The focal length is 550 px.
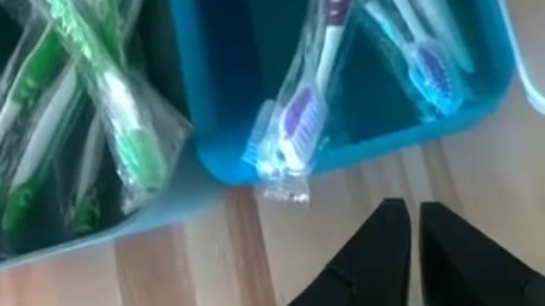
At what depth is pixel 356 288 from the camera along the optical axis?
69mm

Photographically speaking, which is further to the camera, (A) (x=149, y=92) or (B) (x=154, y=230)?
(B) (x=154, y=230)

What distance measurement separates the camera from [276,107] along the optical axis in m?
0.204

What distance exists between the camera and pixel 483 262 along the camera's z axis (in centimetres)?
7.4

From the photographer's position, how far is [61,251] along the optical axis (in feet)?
0.775

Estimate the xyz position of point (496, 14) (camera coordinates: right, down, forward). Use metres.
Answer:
(0.082, -0.051, 0.188)

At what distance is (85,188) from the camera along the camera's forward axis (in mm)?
315

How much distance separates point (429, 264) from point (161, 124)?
0.193m

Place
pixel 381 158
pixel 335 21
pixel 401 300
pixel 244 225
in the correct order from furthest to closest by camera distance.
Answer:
pixel 244 225, pixel 381 158, pixel 335 21, pixel 401 300

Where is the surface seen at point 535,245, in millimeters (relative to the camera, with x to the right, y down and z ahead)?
(116, 41, 227)

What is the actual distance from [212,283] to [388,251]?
0.729ft

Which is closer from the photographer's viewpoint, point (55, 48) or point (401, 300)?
point (401, 300)

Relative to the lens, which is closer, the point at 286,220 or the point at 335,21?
the point at 335,21

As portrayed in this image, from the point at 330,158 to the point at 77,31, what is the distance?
0.474 feet

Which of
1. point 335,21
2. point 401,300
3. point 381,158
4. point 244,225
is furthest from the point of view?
point 244,225

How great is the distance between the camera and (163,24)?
312 mm

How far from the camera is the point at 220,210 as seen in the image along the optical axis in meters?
0.294

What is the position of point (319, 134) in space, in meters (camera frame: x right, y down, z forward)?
(0.018, -0.007, 0.205)

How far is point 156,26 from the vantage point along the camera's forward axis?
31.1 cm

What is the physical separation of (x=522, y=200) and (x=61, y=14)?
0.234m

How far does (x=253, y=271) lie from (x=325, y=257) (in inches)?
1.54

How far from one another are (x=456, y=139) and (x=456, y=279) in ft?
0.614

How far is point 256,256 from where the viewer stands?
283 millimetres
